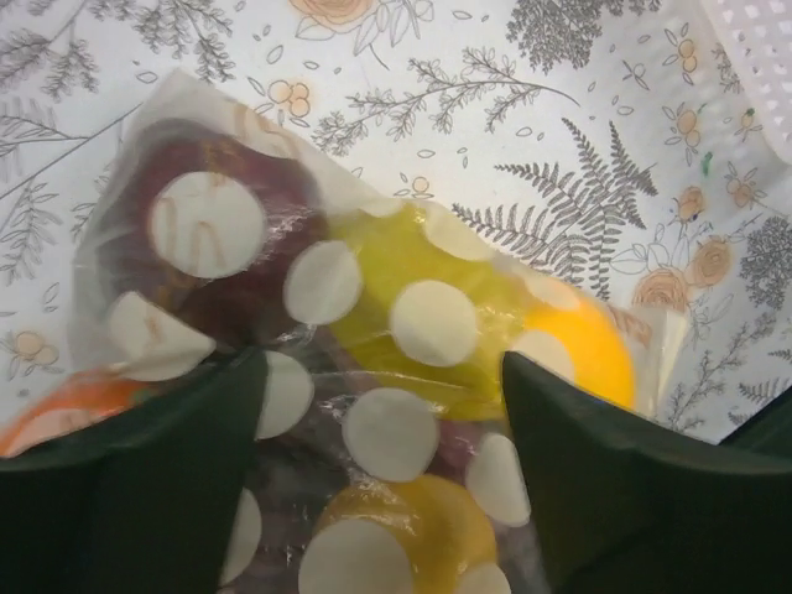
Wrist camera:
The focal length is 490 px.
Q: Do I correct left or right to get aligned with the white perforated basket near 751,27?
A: right
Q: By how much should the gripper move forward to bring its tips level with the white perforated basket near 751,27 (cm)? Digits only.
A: 19.8
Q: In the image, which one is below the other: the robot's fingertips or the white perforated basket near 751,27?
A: the robot's fingertips
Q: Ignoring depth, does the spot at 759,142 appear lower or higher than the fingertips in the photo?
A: higher
